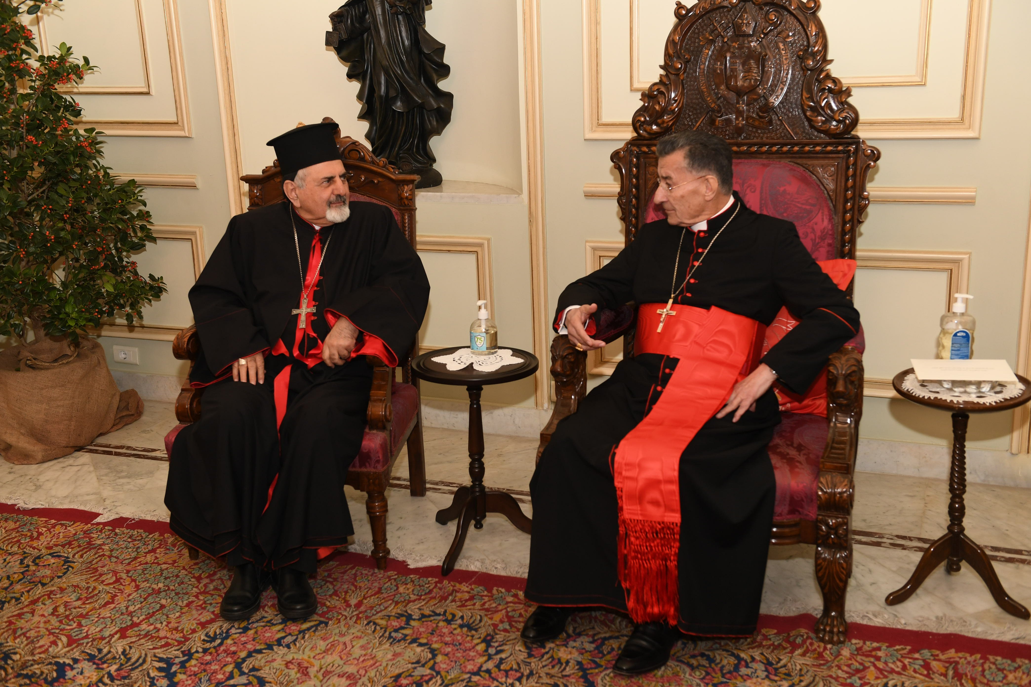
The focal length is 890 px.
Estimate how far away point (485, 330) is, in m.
3.318
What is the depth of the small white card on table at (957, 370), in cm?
268.6
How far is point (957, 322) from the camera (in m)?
2.891
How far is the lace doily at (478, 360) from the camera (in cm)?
326.4
